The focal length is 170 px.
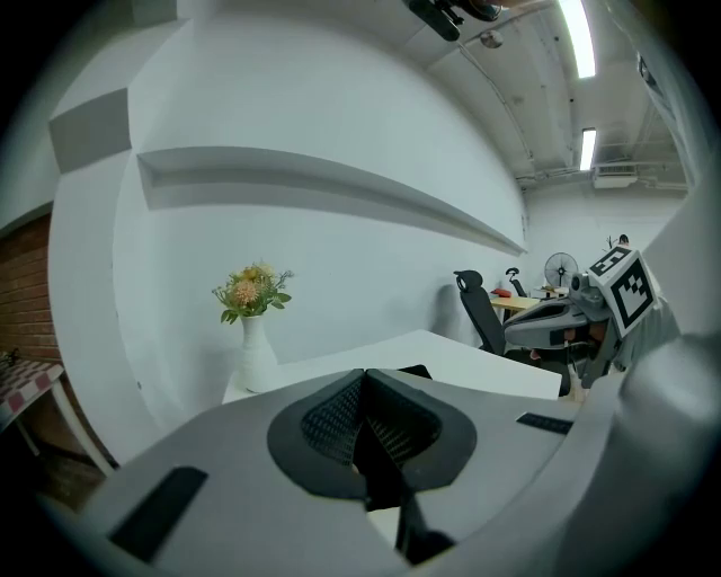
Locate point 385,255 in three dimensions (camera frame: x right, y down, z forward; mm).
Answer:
(133, -179, 920)

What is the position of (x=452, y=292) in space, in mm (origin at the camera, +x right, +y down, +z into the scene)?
(761, 39, 1331)

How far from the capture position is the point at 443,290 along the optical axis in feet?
4.11

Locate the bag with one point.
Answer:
(414, 371)

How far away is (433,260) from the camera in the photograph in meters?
1.15

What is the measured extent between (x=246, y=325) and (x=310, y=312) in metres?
0.39

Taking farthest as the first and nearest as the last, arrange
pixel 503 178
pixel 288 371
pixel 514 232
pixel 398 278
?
pixel 514 232
pixel 503 178
pixel 398 278
pixel 288 371

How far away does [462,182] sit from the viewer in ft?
3.66

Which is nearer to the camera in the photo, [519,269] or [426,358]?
[426,358]

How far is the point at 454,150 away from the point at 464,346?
1.49 metres

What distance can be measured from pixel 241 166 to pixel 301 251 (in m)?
0.42

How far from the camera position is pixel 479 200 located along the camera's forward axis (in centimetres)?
130.3

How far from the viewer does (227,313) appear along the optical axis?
13.76 inches

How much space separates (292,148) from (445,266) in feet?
4.02

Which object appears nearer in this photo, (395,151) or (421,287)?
(395,151)

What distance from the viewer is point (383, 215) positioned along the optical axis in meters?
0.89

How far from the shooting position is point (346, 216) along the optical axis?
77.6 centimetres

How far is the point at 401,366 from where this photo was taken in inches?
19.40
